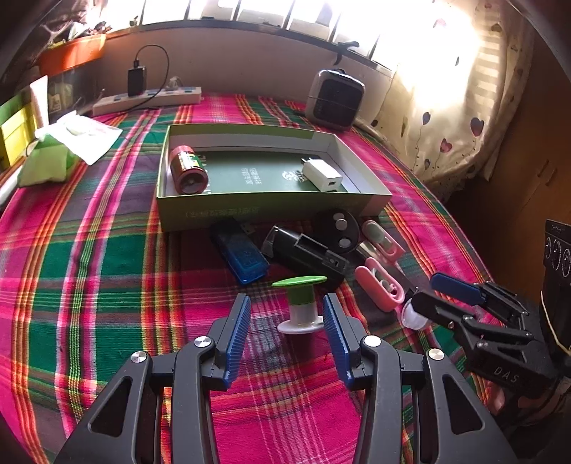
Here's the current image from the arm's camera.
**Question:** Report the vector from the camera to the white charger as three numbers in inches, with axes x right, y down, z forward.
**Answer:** 1.7, -3.1, 9.5

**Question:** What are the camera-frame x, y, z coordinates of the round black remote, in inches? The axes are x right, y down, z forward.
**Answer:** 1.9, -0.4, 7.5

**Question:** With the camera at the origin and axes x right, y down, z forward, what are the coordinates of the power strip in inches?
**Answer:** -10.6, -11.5, 13.0

